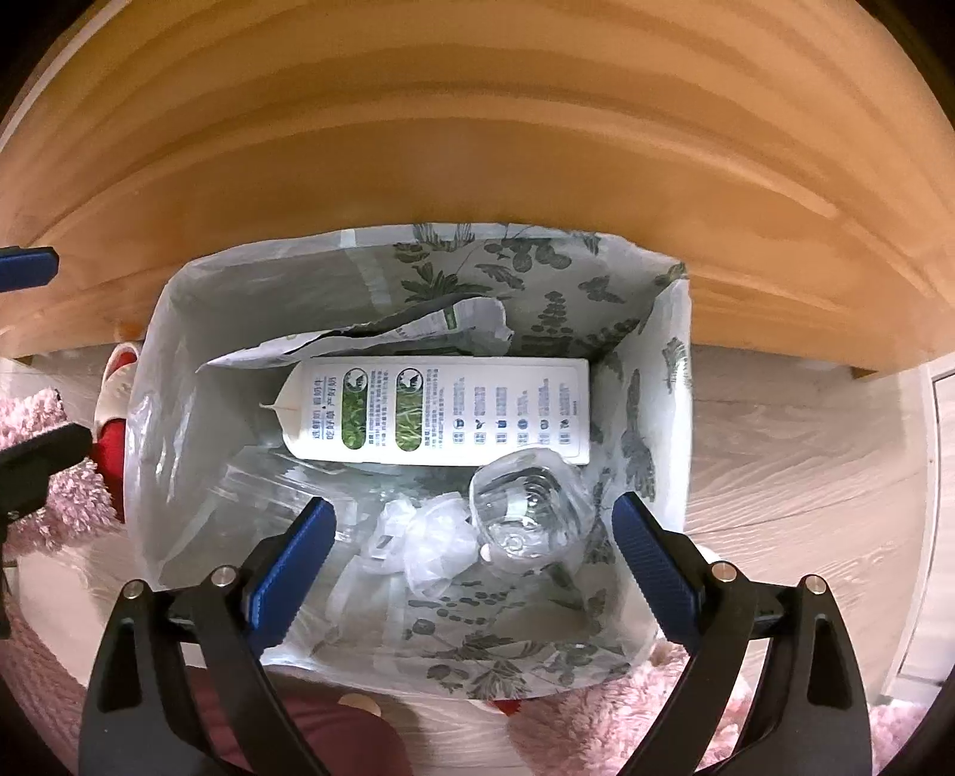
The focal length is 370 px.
What is the depth value of the leaf-print plastic bag (inches)? Leave out the unit.

6.8

Quick one: depth of the white carton at column 425, row 410 (inches)? Leave out the unit.

8.5

Determine whether the white carton at column 425, row 410 is narrower than 6.2 in.

Yep

